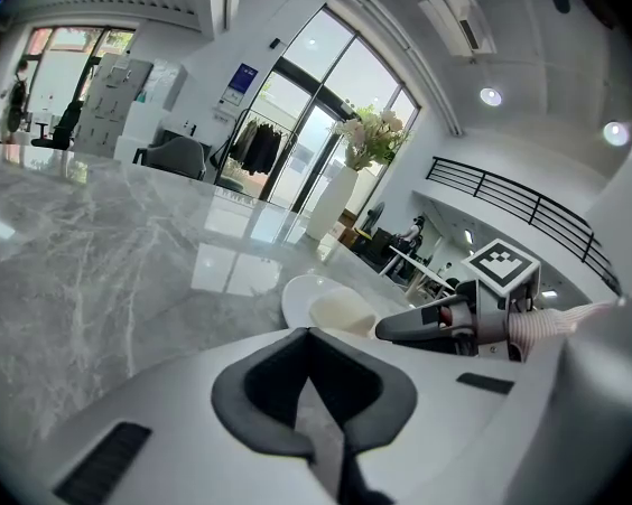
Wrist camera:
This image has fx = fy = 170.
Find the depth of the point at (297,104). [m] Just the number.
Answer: 2.59
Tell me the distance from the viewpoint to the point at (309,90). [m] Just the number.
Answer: 2.47
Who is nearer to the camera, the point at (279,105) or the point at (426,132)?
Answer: point at (279,105)
